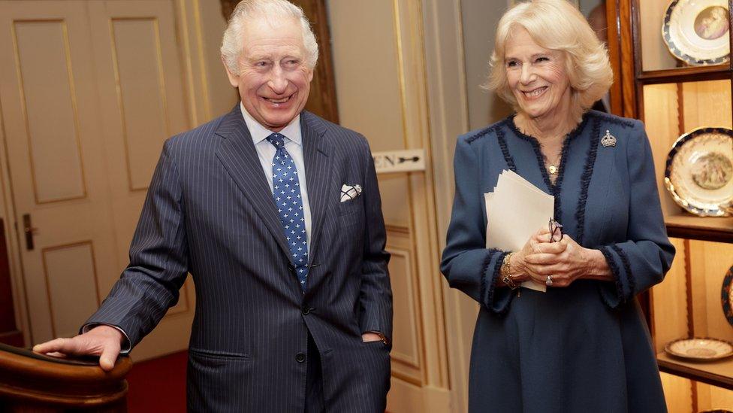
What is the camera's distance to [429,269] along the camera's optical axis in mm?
3701

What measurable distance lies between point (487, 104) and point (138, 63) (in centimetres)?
292

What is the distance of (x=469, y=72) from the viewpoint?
132 inches

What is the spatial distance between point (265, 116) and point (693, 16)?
4.96 ft

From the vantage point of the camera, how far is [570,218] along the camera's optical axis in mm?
1878

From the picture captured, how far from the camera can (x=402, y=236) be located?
152 inches

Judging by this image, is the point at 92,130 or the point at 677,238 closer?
the point at 677,238

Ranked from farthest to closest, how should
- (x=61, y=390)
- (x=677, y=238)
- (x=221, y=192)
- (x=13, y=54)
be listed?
(x=13, y=54)
(x=677, y=238)
(x=221, y=192)
(x=61, y=390)

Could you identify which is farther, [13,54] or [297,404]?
[13,54]

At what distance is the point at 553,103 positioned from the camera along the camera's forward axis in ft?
6.26

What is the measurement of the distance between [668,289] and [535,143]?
99 centimetres

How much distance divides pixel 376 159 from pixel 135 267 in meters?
1.99

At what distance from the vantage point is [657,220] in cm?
188

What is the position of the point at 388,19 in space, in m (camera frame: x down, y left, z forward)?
(-0.90, -0.11, 3.67)

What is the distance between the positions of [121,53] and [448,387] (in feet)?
10.5

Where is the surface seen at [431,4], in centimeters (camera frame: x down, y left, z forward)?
(-88, -29, 335)

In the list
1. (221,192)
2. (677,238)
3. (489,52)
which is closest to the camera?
(221,192)

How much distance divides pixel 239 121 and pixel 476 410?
96 centimetres

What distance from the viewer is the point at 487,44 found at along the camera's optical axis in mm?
3285

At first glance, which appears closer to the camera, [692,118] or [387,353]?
[387,353]

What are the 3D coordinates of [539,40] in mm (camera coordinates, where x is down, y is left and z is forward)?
(-408, -425, 1873)

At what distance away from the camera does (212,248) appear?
1738 millimetres

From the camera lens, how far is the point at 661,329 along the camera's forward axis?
2627mm
